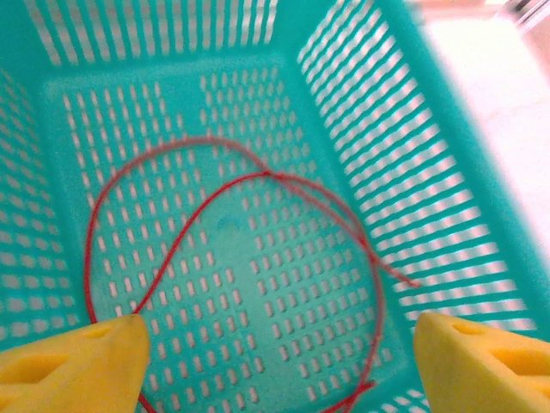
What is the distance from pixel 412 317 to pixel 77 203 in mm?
239

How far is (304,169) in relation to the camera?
0.269m

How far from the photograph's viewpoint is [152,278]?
0.217 metres

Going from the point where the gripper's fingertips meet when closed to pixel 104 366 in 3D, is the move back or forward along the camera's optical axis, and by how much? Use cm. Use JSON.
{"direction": "back", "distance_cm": 2.0}

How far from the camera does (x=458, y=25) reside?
0.388m

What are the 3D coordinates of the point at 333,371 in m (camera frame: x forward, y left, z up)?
(0.229, -0.040, -0.113)

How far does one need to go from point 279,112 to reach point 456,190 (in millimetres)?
149

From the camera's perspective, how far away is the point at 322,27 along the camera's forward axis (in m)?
0.255

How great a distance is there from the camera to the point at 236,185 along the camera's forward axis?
0.822 feet

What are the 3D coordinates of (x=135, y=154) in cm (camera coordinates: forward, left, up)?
(23.8, 9.9, 3.6)

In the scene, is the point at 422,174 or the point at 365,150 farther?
the point at 365,150

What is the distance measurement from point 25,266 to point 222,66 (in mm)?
199

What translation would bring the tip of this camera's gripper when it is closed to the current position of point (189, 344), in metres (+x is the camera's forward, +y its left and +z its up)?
(0.118, 0.056, -0.052)

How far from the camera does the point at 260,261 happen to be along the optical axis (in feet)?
0.783

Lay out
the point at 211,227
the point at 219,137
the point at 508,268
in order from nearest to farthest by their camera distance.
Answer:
the point at 508,268 → the point at 211,227 → the point at 219,137

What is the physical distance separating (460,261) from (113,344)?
0.631ft

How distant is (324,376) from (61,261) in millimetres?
181

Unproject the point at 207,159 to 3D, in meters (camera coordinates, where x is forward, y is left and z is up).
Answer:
(0.251, 0.050, 0.034)

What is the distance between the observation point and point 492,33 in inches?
15.71

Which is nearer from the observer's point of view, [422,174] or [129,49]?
[422,174]

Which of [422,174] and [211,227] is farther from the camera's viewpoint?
[211,227]

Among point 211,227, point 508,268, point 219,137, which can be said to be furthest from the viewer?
point 219,137

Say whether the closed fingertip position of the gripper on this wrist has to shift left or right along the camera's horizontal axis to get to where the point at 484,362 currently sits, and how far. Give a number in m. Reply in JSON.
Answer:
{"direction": "right", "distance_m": 0.039}

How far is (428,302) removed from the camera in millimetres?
225

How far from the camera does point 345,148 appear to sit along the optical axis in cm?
26.1

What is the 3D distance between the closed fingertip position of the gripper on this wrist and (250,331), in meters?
0.139

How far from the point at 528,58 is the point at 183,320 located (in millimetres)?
479
